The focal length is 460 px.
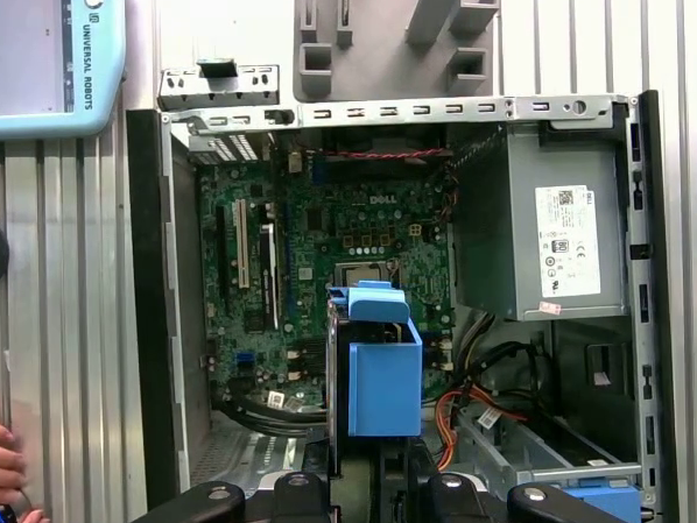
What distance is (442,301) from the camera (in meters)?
0.464

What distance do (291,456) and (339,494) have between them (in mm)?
275

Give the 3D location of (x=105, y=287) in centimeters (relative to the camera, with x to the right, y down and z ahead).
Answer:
(-24.8, 2.6, 46.2)

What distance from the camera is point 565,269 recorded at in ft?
1.070

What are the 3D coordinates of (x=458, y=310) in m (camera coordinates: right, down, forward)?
(0.113, 0.050, 0.475)

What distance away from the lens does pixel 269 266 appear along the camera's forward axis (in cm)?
38.5

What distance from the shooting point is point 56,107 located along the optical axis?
0.430 meters

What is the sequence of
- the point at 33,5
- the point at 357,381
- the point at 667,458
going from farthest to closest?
the point at 33,5 → the point at 667,458 → the point at 357,381

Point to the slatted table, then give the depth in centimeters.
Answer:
[60,330], 45.9 centimeters

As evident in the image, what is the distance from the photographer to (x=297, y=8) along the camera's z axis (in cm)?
46.7

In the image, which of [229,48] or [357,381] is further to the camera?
[229,48]

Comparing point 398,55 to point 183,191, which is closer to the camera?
point 183,191

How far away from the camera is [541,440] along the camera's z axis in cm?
38.6

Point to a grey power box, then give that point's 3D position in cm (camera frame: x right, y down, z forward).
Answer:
[514, 237], at (11.6, -1.7, 32.5)

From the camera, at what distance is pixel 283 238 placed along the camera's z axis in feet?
1.368

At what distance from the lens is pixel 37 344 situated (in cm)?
45.8

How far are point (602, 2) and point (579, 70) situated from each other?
0.078 m

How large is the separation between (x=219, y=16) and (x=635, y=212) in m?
0.427

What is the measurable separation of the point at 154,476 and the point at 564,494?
272 millimetres
